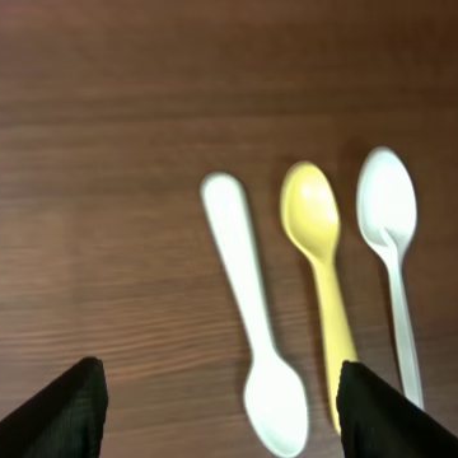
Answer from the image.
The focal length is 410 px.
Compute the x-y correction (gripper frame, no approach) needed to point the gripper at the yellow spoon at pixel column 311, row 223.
Right 5.0 centimetres, down 2.5 centimetres.
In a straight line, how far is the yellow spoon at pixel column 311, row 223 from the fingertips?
Roughly 15.5 centimetres.
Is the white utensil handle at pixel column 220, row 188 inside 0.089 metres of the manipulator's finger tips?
No.
